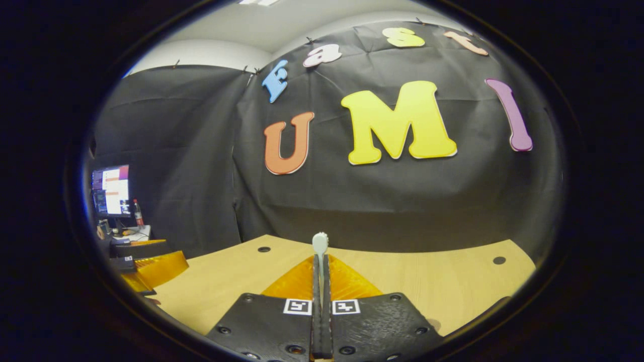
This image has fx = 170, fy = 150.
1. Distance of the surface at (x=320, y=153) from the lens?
Roughly 61.7cm from the viewpoint.
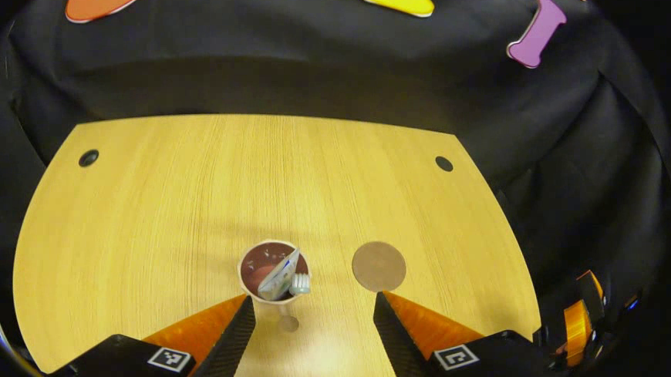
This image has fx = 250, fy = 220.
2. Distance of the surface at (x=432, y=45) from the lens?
Roughly 38.7cm from the viewpoint.
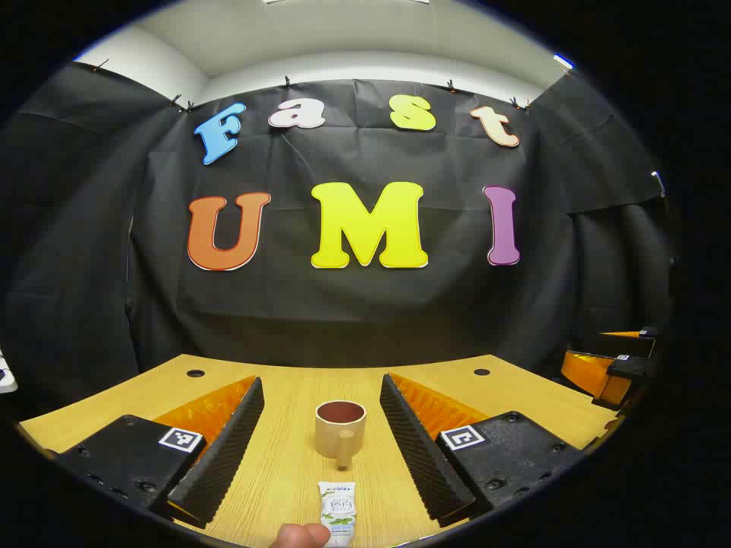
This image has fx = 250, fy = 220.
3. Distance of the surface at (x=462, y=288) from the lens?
Roughly 72.1cm from the viewpoint.
